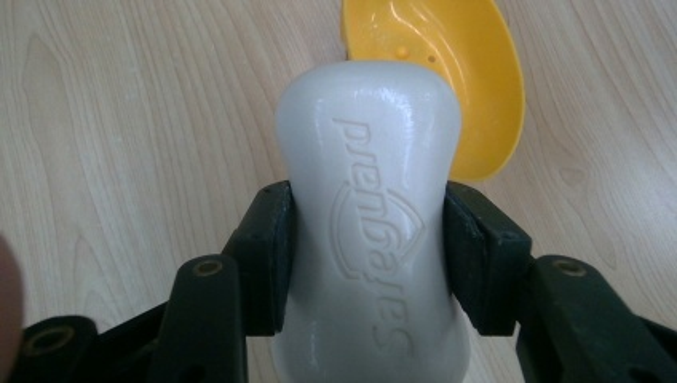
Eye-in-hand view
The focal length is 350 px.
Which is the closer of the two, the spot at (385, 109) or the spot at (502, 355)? The spot at (385, 109).
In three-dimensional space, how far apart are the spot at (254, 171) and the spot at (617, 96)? 23.4 centimeters.
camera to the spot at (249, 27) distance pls 21.9 centimeters.
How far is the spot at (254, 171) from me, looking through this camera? 20.2 centimeters.
